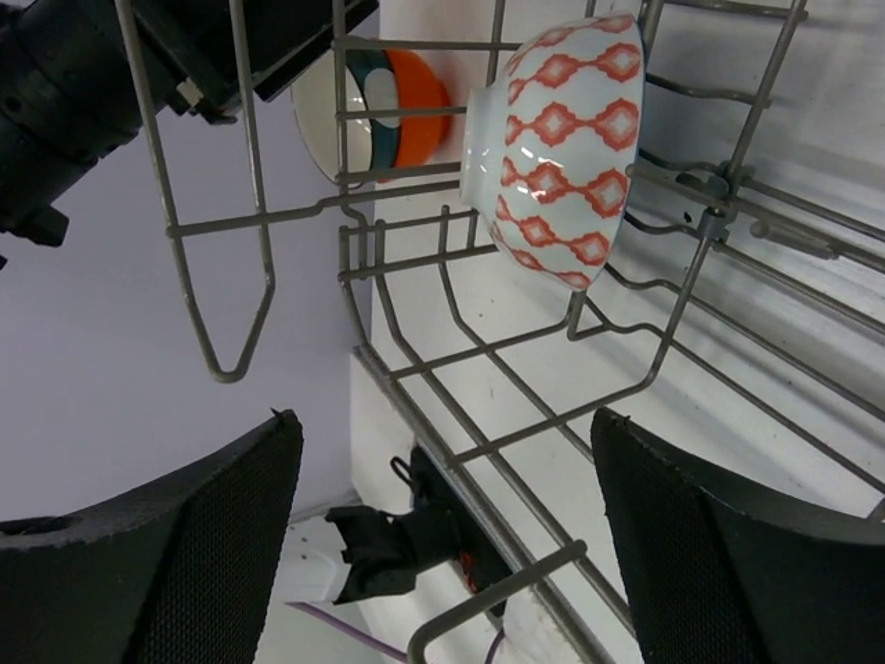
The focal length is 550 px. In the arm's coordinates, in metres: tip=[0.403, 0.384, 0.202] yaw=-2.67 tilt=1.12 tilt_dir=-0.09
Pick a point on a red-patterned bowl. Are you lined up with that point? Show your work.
Red-patterned bowl: pixel (560, 152)
Spot straight below the gripper: (807, 308)
Error right in the picture ≈ -0.044 m
Error up in the picture ≈ 0.063 m
Picture right, in the arm's axes = (cos(yaw), sin(yaw)) = (cos(-2.67), sin(-2.67)) = (-0.891, -0.454)
Picture up, in the arm's axes = (-sin(yaw), cos(yaw)) = (0.454, -0.891)
Move = error right · picture right + error up · picture up = -0.044 · (-0.891, -0.454) + 0.063 · (0.454, -0.891) = (0.068, -0.036) m
Goal = tip + move = (0.403, 0.384) + (0.068, -0.036) = (0.471, 0.348) m
Length of the move = √(0.068² + (-0.036)²) = 0.077 m
Lined up (within 0.02 m)? 0.077 ≥ 0.02, so no
